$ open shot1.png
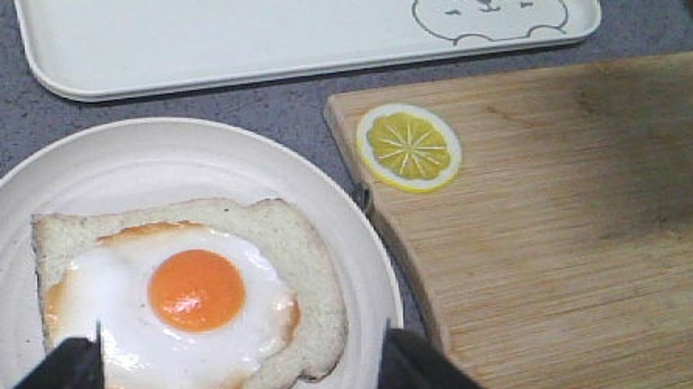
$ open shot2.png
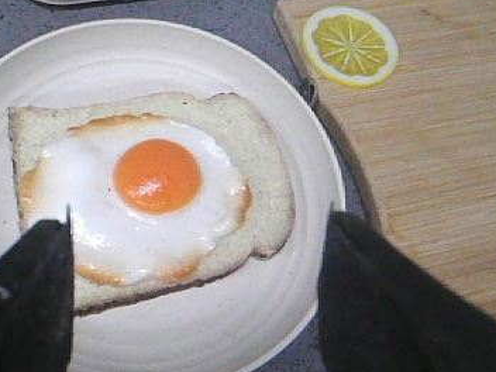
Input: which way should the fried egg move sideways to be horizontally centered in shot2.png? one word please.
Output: right
